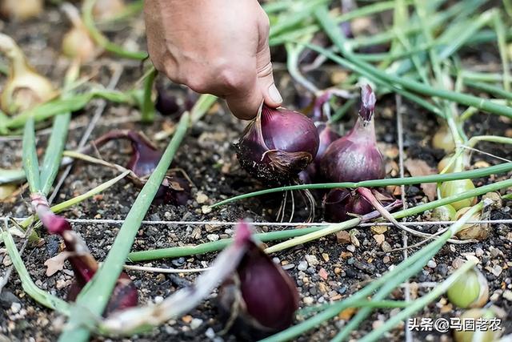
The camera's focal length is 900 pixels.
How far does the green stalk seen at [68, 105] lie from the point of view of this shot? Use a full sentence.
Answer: From where the picture was taken, the green stalk seen at [68, 105] is about 817 millimetres away.
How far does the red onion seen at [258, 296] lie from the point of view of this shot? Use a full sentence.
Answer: From where the picture was taken, the red onion seen at [258, 296] is about 576 millimetres away.
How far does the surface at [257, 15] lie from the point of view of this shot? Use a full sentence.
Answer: From where the picture was taken, the surface at [257, 15] is about 611 millimetres away.
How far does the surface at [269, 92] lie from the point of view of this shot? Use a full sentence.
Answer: From where the picture was taken, the surface at [269, 92] is about 648 millimetres away.
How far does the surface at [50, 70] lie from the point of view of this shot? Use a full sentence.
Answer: From where the picture was taken, the surface at [50, 70] is about 952 millimetres away.
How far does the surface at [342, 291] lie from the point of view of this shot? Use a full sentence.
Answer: From where the picture was taken, the surface at [342, 291] is about 642 millimetres away.
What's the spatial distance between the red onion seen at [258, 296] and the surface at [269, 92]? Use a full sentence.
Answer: distance from the red onion seen at [258, 296] to the surface at [269, 92] is roughly 154 millimetres
